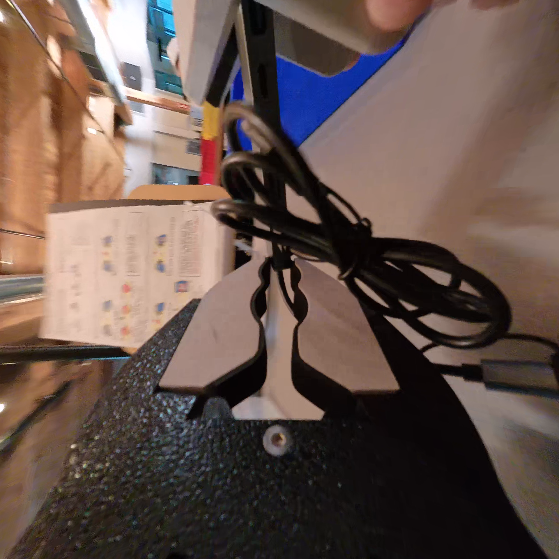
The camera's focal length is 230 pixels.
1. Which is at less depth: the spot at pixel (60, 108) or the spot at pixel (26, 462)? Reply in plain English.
Between the spot at pixel (60, 108) and the spot at pixel (26, 462), the lens is nearest to the spot at pixel (26, 462).
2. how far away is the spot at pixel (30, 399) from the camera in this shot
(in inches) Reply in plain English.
The depth of the spot at pixel (30, 399) is 143.8 inches.
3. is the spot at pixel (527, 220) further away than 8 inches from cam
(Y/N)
N.
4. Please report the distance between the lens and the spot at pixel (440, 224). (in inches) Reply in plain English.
Along the camera's viewing axis, the spot at pixel (440, 224) is 5.5 inches out.
